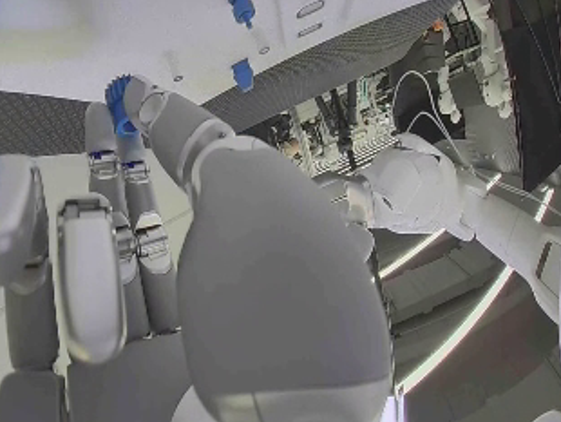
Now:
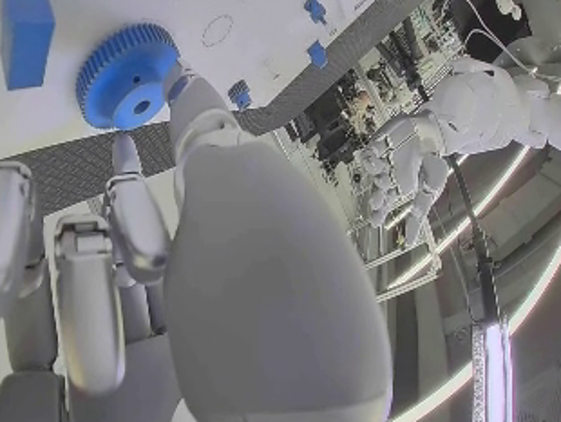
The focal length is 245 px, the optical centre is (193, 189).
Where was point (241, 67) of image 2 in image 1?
[128, 51]
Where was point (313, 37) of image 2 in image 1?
[240, 50]
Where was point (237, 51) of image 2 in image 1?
[116, 22]
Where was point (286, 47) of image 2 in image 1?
[197, 45]
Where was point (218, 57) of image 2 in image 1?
[82, 19]
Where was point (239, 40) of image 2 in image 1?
[117, 6]
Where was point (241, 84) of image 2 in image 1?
[129, 74]
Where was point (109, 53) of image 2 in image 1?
out of view
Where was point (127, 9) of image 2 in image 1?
out of view
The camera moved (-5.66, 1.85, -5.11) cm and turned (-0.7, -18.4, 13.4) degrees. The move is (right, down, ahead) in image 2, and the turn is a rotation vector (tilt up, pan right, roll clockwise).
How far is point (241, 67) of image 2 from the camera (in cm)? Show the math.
Match in image 1: (128, 51)
Lens distortion: too large to triangulate
Estimated depth ≈ 22.2 cm
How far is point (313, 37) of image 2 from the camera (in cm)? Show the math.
Match in image 1: (240, 50)
Lens distortion: too large to triangulate
Estimated depth ≈ 25.1 cm
